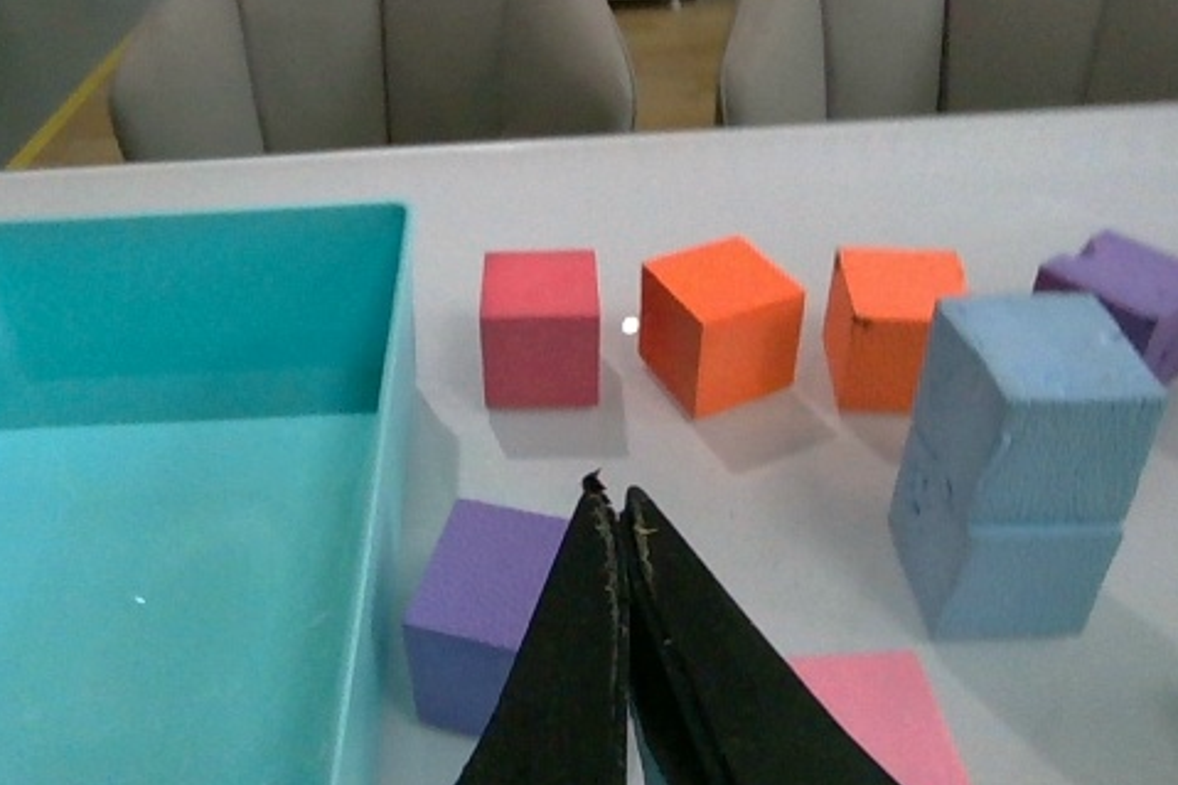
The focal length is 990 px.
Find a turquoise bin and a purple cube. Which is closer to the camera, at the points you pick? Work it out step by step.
Turquoise bin: pixel (84, 513), depth ≈ 46.4 cm
Purple cube: pixel (488, 609), depth ≈ 32.9 cm
Compare the depths: 32.9 < 46.4
Closer to the camera: purple cube
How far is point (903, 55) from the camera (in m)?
0.952
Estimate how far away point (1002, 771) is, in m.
0.338
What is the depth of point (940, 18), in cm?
95.4
